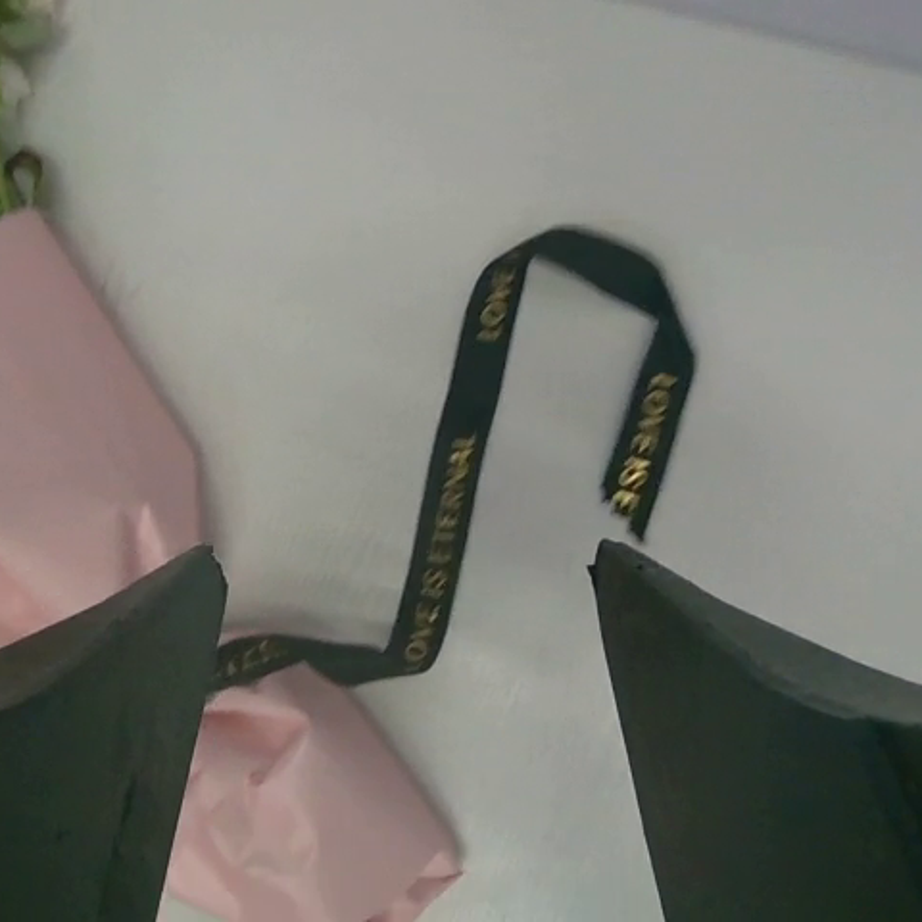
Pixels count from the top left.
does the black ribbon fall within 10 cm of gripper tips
no
